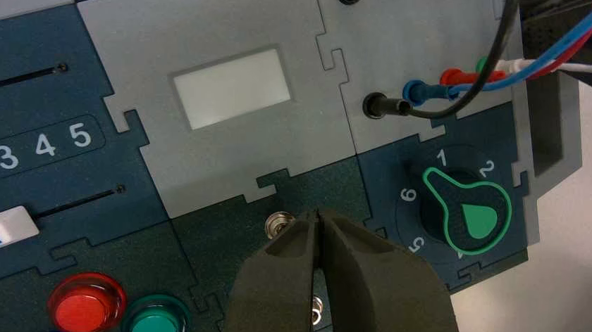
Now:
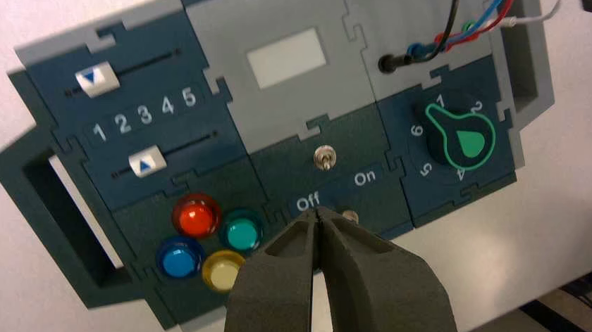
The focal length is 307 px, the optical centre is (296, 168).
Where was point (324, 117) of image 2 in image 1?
[283, 172]
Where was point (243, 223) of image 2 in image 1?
[158, 315]
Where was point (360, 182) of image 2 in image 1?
hidden
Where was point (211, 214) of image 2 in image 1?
[110, 301]
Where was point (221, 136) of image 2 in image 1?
[130, 193]
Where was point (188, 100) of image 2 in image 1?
[79, 140]
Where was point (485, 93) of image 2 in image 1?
[499, 151]
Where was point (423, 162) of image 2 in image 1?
[413, 236]
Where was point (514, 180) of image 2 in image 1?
[525, 259]
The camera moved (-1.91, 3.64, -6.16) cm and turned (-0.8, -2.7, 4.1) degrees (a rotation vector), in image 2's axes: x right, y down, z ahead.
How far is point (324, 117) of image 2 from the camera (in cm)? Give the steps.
Same point in image 1: (283, 172)
Lens distortion: small
With the camera's turn undone = (283, 172) rotated by (0.8, 2.7, -4.1) degrees = (298, 168)
Shift in y = 168 − 117 = 51 px
Pixels from centre = 168 − 168 = 0 px
Depth = (focal length × move down − pixels from centre × move ahead) / shift = (307 × 3.64 − 0 × (-6.16)) / 51 = (1117.48 − 0) / 51 = 1117.48 / 51 = 21.9 cm
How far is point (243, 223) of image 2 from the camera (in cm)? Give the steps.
Same point in image 1: (158, 315)
Lens distortion: small
With the camera's turn undone = (158, 315) rotated by (0.8, 2.7, -4.1) degrees = (186, 316)
Shift in y = 316 − 223 = 93 px
Pixels from centre = 316 − 168 = 148 px
Depth = (focal length × move down − pixels from centre × move ahead) / shift = (307 × 3.64 − 148 × (-6.16)) / 93 = (1117.48 − (-911.68)) / 93 = 2029.16 / 93 = 21.8 cm
